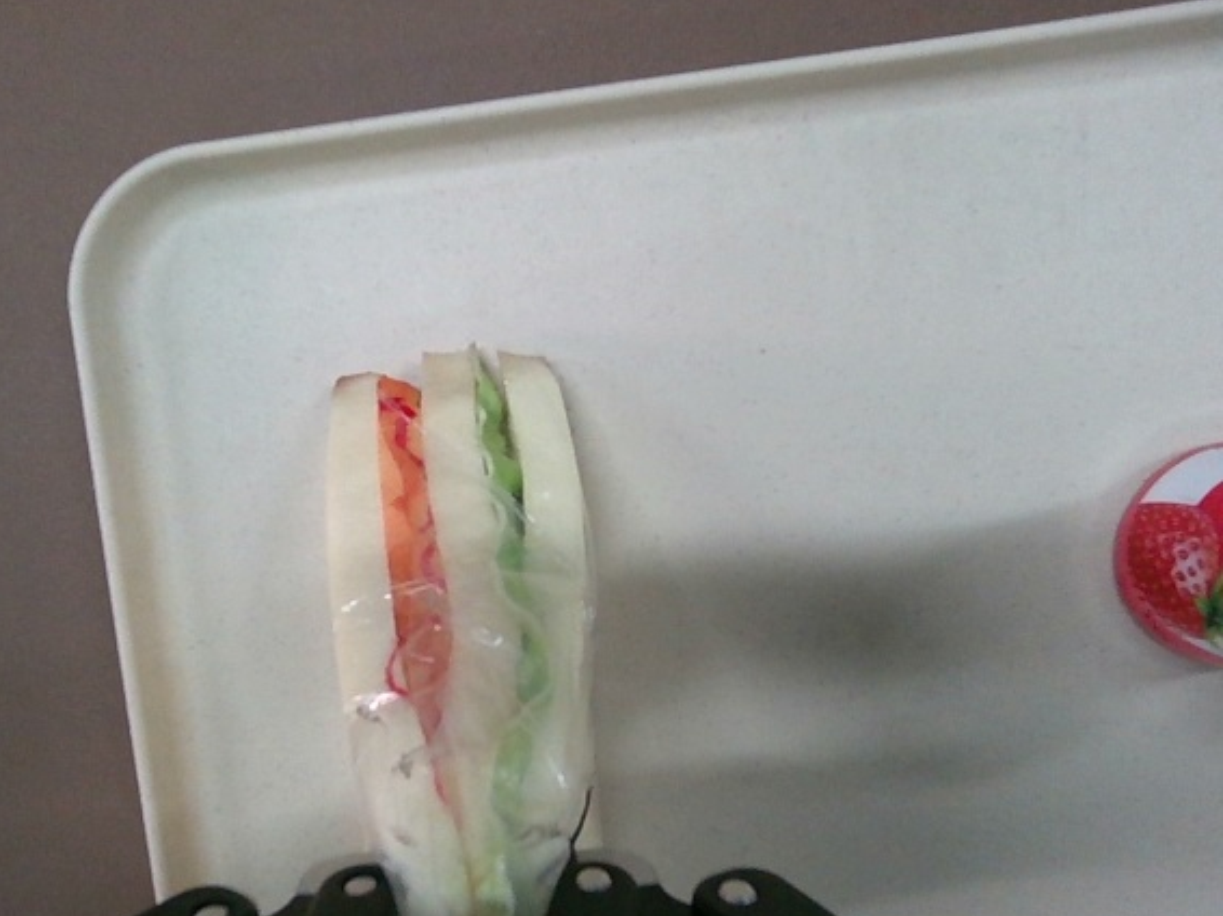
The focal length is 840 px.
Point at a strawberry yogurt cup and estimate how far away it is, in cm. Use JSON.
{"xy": [1174, 554], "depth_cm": 17.5}
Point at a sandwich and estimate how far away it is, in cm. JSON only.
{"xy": [461, 625], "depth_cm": 13.8}
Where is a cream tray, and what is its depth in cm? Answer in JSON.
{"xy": [811, 301], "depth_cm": 18.9}
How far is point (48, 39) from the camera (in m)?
0.20
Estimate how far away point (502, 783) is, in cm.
12.0
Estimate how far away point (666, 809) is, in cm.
19.9
